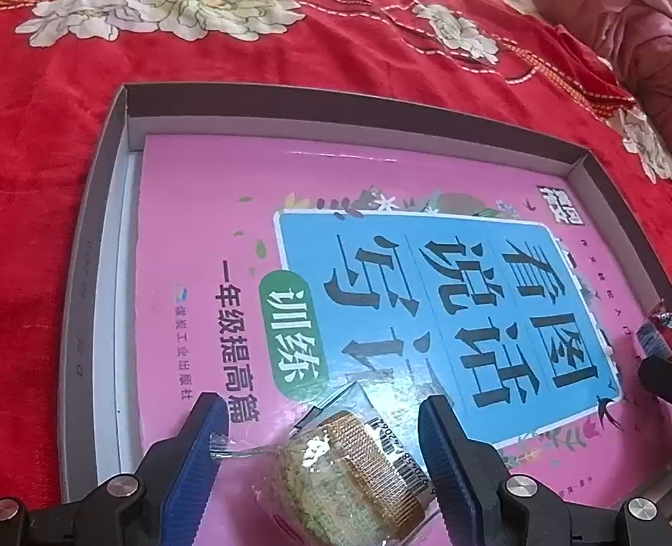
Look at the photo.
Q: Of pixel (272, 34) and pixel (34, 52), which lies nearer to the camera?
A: Pixel (34, 52), by the look of it.
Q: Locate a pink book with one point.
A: (212, 207)
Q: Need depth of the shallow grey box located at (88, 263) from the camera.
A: Approximately 0.119 metres.
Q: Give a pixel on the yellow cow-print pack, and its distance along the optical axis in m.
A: I can't answer that: there isn't a yellow cow-print pack in the photo.
